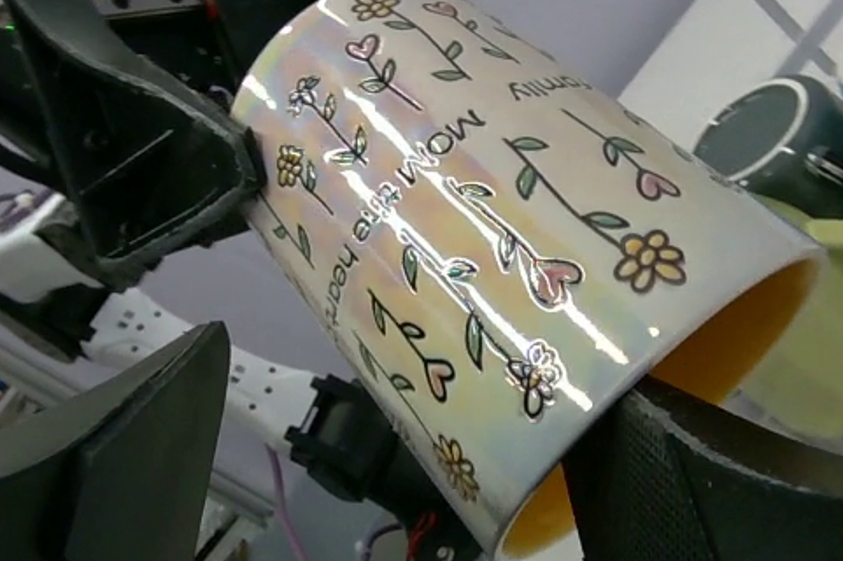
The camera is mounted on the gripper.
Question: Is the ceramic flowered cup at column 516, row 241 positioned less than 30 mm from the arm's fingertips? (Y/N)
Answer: N.

